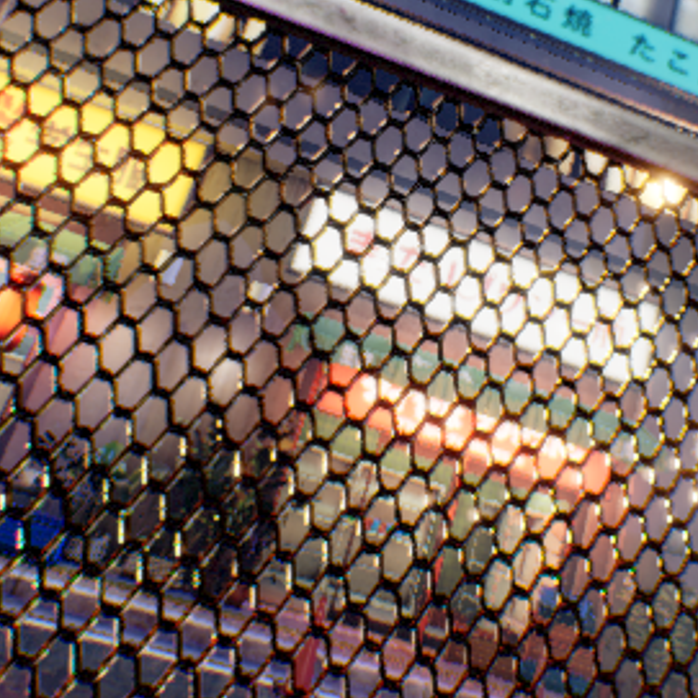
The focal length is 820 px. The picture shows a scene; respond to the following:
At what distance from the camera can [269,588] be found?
1236cm

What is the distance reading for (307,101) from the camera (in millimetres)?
11475

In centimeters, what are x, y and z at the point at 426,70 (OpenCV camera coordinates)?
(11, -38, 108)

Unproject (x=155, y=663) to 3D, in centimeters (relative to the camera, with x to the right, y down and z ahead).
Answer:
(-160, 259, 790)

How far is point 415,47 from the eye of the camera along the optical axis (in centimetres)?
108

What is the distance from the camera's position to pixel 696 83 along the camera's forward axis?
12.5 m

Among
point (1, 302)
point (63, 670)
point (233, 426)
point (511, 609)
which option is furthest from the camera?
point (511, 609)

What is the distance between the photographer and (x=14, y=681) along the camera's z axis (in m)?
6.43

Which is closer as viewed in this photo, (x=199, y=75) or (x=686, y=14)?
(x=199, y=75)

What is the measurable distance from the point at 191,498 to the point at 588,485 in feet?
17.8

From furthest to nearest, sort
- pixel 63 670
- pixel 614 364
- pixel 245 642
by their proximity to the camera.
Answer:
pixel 614 364, pixel 245 642, pixel 63 670

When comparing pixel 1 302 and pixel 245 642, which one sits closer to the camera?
pixel 245 642

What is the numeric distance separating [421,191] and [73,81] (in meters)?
4.96

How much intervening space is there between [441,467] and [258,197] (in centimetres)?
601

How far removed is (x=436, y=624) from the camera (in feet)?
44.5

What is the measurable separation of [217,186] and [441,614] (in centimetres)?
738

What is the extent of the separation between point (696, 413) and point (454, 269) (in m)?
4.17

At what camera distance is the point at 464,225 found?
11.7m

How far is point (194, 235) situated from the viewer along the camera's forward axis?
1134 centimetres

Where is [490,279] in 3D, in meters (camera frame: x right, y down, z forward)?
(2.08, -1.04, 11.83)

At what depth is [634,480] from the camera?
38.7ft

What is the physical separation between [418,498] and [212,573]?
5.06 m
